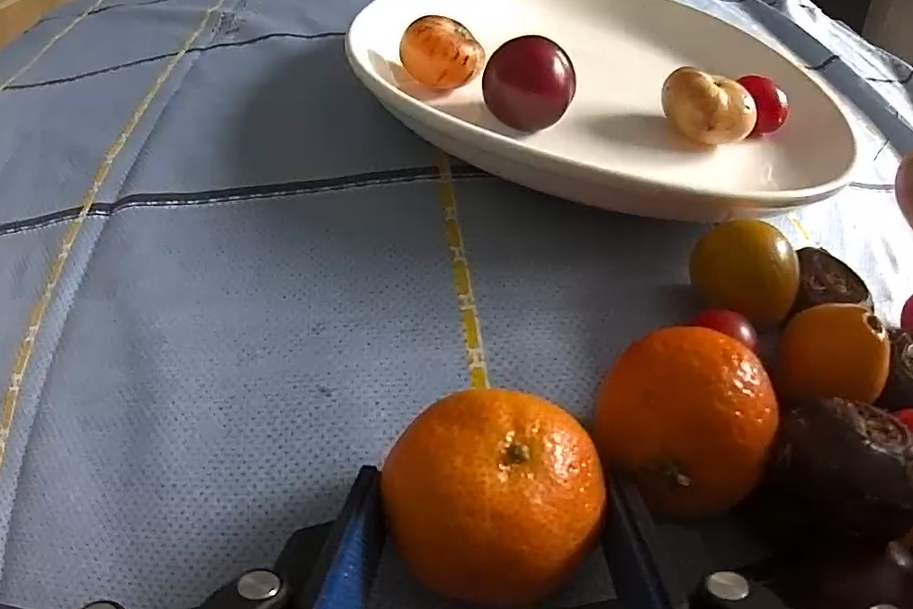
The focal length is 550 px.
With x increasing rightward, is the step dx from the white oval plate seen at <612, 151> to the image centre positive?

No

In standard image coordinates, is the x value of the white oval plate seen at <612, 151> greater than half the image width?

Yes

